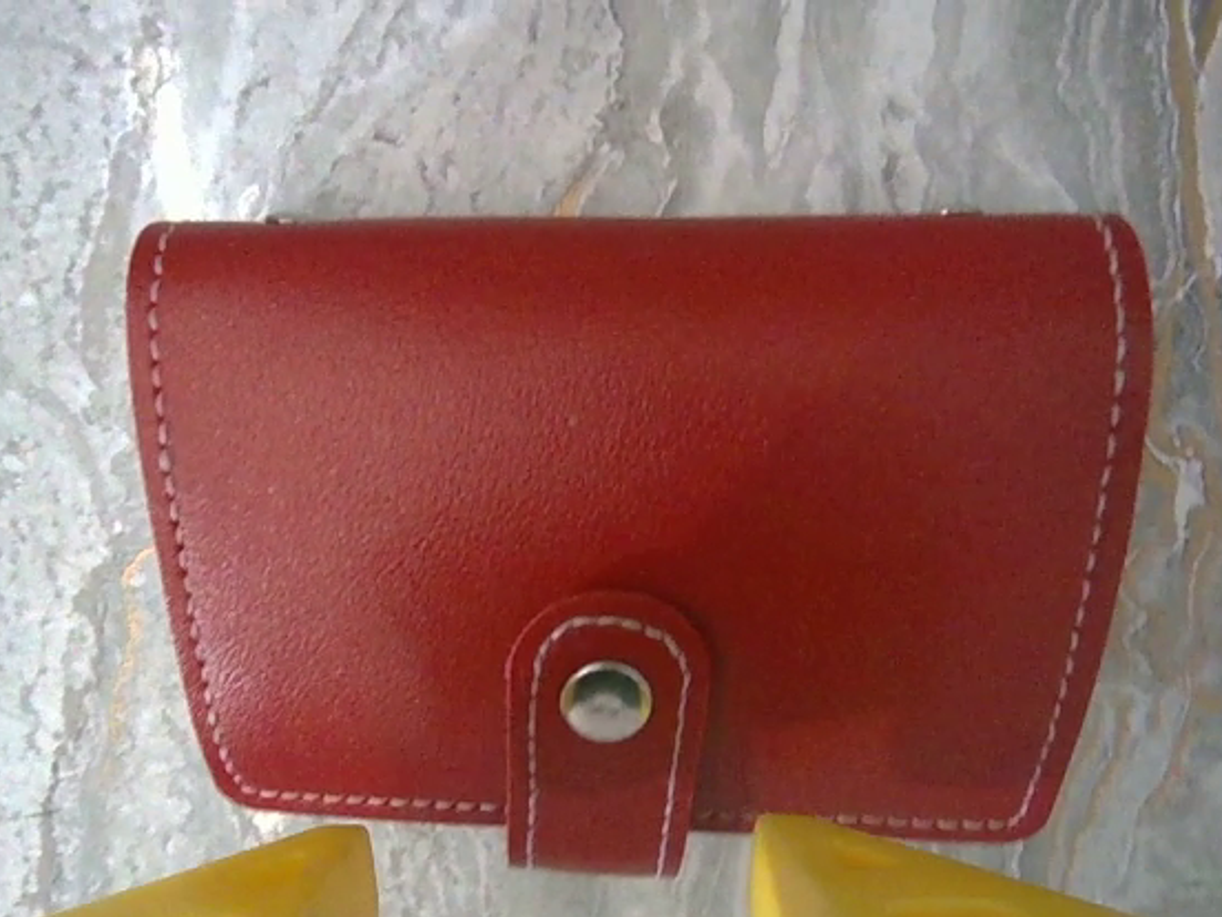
width of the card holder - 10 centimetres
the card holder distance from lens - 9 centimetres
